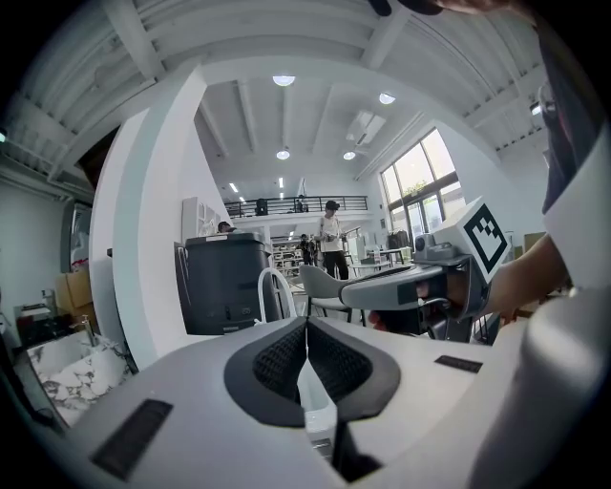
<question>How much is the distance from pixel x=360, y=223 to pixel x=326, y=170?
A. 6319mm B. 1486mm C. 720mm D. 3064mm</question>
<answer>D.</answer>
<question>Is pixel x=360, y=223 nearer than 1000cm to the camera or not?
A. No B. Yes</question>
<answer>B.</answer>
